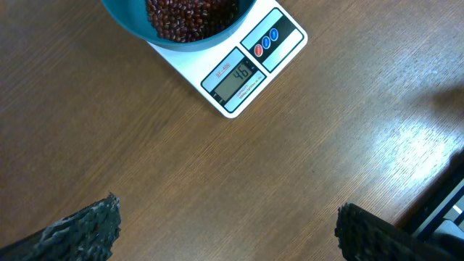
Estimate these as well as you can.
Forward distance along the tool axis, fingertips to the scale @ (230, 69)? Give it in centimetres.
Roughly 23.4cm.

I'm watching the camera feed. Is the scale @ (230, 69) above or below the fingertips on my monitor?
Above.

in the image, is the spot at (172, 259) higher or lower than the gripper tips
Lower.

